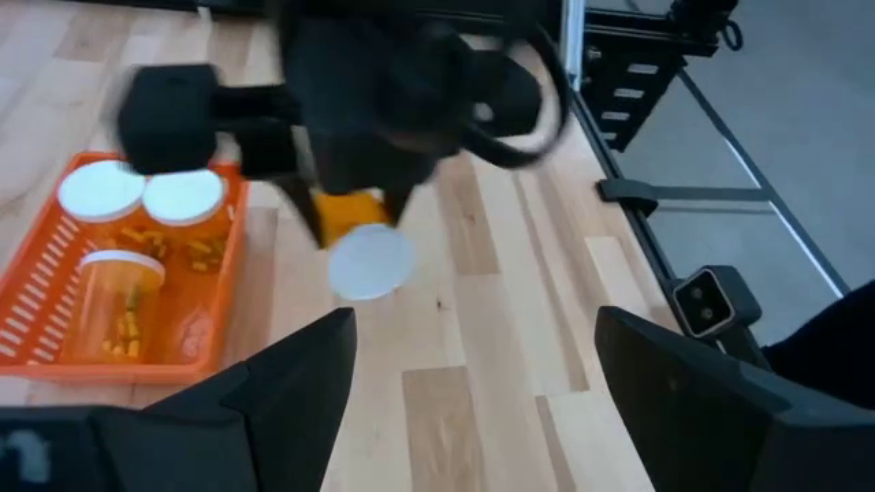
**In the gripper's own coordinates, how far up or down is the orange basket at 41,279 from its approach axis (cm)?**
Down 4.7 cm

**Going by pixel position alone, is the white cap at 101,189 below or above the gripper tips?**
Above

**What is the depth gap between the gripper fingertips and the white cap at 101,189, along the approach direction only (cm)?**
About 16.4 cm

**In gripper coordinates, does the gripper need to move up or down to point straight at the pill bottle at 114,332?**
Down

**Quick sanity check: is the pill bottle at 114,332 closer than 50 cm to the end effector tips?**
Yes

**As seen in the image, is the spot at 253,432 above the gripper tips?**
No

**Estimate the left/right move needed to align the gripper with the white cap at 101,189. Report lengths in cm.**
Left 21.5 cm

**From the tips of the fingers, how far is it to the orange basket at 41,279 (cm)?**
About 27.9 cm

